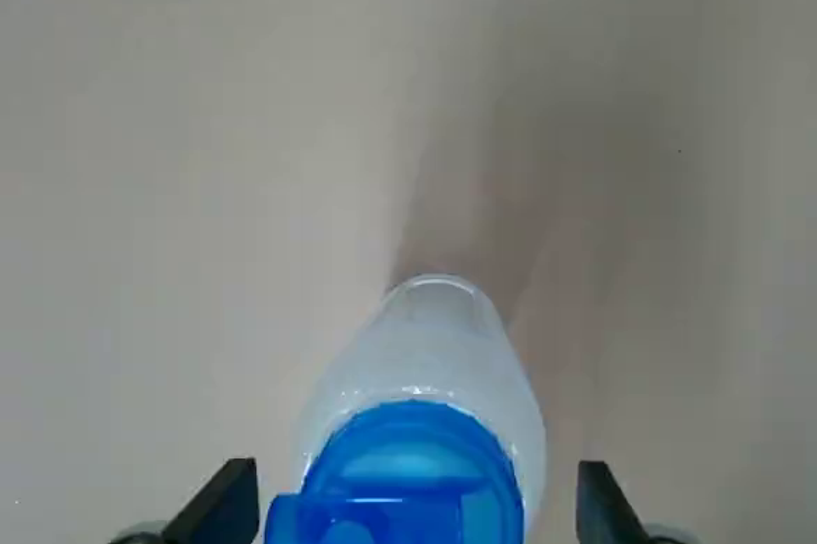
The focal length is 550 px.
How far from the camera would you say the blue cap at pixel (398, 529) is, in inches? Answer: 5.6
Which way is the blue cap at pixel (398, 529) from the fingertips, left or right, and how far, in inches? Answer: 0.2 left
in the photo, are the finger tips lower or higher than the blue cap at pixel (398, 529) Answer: higher
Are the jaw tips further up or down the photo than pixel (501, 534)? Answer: up
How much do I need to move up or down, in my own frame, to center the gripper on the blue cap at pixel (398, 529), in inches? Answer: 0.4 down
